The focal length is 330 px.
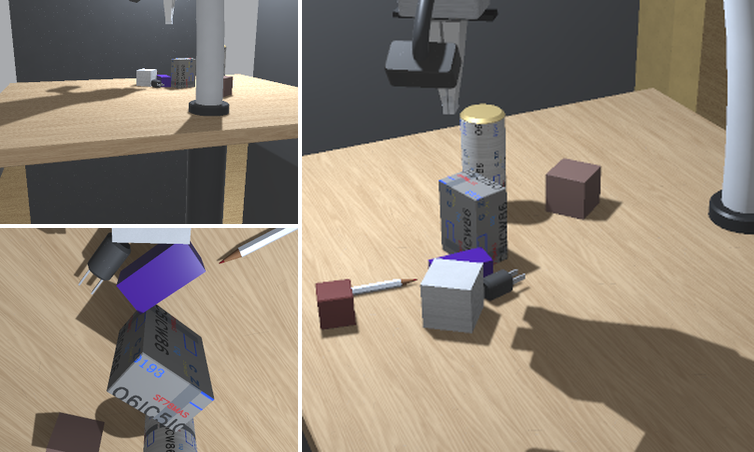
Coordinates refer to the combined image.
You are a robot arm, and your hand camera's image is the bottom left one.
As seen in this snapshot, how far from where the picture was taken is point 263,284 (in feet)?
0.947

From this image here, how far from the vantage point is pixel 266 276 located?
28.5 cm

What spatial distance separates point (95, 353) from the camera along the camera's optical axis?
33.1cm

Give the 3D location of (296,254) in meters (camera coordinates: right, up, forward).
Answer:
(0.122, 0.071, 0.274)

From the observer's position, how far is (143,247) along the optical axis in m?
0.275

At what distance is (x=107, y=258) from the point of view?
10.08 inches

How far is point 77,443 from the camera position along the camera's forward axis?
34.4cm

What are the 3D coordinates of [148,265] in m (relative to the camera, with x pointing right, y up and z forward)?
(-0.001, 0.056, 0.249)

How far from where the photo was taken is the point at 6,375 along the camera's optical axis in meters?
0.349

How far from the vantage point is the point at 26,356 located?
0.336 m

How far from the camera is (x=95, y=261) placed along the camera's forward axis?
10.21 inches

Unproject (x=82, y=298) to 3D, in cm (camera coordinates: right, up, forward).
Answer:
(-6.0, 3.8, 30.0)
